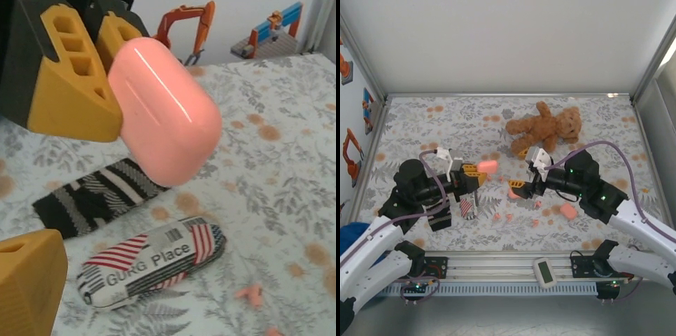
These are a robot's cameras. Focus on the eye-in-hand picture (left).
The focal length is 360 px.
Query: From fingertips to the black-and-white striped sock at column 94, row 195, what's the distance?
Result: 0.389 m in a straight line.
